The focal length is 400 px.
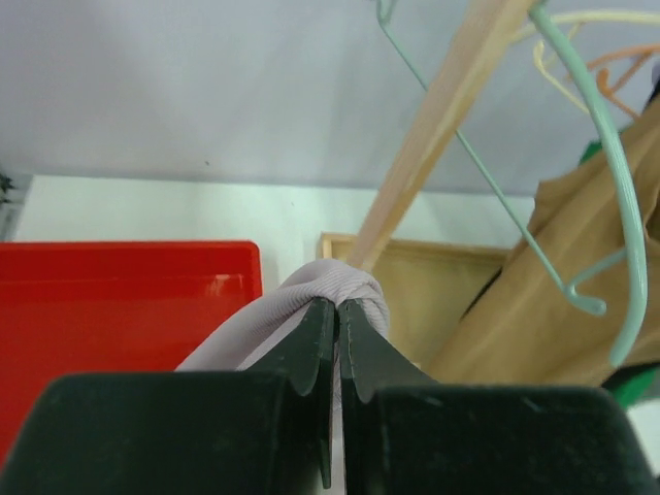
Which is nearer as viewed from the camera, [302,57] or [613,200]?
[613,200]

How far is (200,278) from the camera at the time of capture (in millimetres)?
630

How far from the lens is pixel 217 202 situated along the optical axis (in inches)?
28.67

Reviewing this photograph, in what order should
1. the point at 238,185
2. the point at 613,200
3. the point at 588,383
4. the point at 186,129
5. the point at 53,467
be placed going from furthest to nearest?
the point at 238,185, the point at 186,129, the point at 588,383, the point at 613,200, the point at 53,467

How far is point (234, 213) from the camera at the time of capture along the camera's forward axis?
72.4 centimetres

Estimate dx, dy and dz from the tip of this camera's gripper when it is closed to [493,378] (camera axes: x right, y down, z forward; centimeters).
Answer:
(1.2, -0.8, -11.6)

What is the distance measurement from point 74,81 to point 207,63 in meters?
0.188

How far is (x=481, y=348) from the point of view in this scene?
0.530 m

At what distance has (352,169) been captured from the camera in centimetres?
78.5

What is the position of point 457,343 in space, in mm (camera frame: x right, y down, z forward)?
(162, 127, 535)

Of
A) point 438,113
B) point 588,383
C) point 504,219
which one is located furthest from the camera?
point 504,219

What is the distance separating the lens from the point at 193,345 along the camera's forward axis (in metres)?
0.576

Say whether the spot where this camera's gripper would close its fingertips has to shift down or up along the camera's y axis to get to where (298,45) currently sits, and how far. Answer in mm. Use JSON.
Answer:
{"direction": "up", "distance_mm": 302}

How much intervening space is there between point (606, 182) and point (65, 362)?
0.676 metres

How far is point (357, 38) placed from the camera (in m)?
0.562

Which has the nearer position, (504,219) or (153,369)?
(153,369)

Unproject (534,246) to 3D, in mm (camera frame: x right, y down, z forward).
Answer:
(226, -1, 453)

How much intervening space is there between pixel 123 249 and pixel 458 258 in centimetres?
55.9

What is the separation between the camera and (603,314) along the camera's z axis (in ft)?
1.497

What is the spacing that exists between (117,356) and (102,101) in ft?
1.214

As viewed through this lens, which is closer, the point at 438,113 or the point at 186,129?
the point at 438,113

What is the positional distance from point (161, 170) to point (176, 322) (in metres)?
0.290

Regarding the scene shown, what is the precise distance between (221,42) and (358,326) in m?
0.554

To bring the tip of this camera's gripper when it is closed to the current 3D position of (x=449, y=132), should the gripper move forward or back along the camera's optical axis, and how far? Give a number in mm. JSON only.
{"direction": "forward", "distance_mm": 173}

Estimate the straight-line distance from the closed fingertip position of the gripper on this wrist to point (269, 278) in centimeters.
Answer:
53.1

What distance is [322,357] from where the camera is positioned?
85mm

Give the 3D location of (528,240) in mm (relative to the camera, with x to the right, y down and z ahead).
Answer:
(224, -9, 464)
